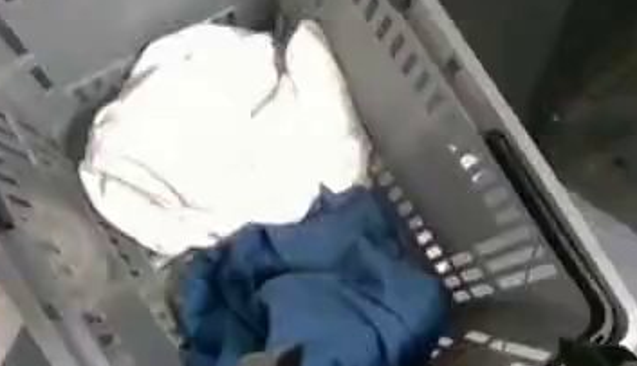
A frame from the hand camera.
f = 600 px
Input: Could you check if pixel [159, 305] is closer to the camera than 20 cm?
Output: no
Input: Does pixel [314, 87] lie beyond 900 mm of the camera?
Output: no
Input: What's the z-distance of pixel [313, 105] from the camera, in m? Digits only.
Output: 0.420
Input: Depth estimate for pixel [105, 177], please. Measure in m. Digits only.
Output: 0.404
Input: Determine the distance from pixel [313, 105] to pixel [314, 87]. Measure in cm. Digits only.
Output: 1.3
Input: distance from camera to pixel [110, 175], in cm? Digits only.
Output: 40.3
